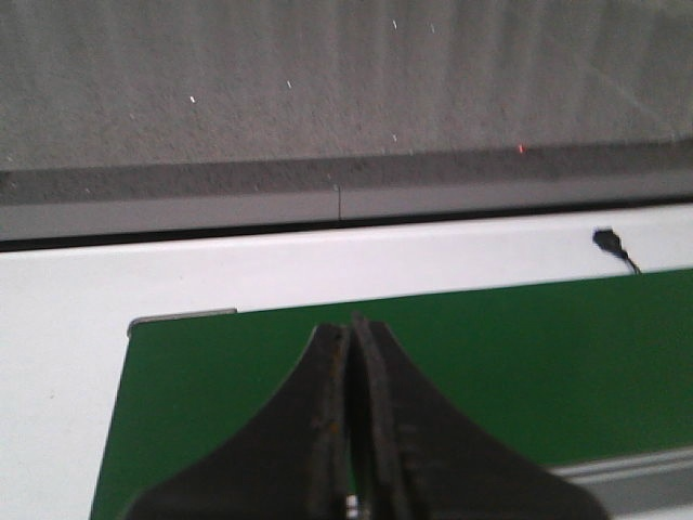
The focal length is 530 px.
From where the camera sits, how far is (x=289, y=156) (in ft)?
1.794

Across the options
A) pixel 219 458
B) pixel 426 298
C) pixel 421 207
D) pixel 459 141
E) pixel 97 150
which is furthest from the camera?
pixel 421 207

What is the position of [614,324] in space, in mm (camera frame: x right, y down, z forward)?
(201, 66, 403)

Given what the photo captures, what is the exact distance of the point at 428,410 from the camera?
0.080 m

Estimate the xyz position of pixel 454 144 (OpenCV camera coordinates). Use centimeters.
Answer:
(11.3, -9.6, 56.1)

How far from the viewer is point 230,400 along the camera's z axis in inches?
13.66

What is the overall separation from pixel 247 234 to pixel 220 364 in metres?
0.252

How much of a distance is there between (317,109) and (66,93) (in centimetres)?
22.8

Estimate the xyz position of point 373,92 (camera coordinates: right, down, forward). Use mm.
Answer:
(25, -139, 517)

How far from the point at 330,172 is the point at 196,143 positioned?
0.139m

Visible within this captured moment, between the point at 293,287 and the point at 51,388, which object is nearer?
the point at 51,388

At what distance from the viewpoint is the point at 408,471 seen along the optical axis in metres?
0.065

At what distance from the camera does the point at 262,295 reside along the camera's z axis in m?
0.522

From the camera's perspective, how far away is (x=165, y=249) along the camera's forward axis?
575mm

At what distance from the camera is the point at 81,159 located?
0.522 meters

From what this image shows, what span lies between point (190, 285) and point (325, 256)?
0.466 ft

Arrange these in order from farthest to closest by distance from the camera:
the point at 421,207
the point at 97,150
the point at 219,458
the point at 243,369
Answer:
the point at 421,207
the point at 97,150
the point at 243,369
the point at 219,458

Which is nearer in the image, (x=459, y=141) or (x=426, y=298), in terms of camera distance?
(x=426, y=298)

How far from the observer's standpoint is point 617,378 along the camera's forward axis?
0.364 metres

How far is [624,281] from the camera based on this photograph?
44.0 cm

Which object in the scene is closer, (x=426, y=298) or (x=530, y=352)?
(x=530, y=352)

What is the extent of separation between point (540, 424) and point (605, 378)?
64 mm

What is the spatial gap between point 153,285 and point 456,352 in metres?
0.311
